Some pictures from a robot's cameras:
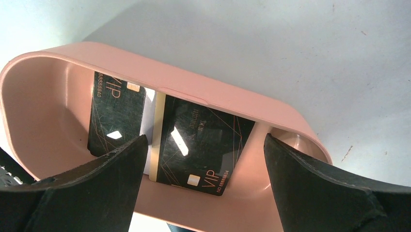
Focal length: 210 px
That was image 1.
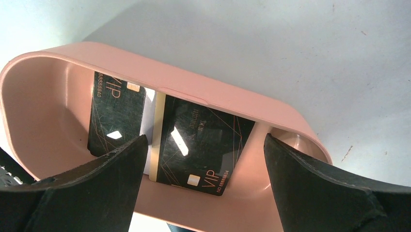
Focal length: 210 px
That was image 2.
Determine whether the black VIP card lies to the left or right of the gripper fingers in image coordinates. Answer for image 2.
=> Left
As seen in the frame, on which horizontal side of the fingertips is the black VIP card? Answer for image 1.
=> Left
